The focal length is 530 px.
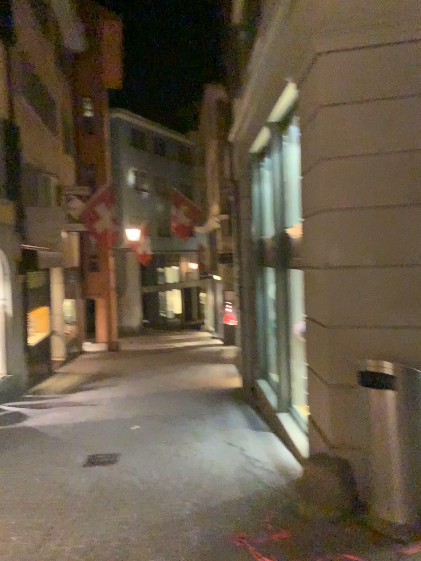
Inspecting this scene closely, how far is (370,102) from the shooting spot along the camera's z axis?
404 centimetres

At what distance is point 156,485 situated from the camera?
502cm

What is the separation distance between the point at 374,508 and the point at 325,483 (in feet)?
1.35

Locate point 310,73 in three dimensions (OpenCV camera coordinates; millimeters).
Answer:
(812, -1689, 4217)

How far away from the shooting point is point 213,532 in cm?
394

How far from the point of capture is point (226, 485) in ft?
16.0

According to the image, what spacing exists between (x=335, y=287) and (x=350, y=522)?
175 cm

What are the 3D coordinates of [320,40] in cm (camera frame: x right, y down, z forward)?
(88, -192, 415)

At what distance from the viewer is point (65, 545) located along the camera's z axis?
3.90 metres

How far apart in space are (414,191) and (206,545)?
300 cm

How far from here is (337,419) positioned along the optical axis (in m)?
4.32

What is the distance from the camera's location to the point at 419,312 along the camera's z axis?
159 inches

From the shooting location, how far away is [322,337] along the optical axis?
4.42 m

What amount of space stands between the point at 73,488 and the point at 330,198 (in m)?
3.57

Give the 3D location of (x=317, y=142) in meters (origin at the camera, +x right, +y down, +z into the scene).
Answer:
(0.87, -1.12, 4.21)

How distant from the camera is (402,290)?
4064mm

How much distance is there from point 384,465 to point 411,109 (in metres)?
2.61

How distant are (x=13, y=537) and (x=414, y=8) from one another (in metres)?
5.00
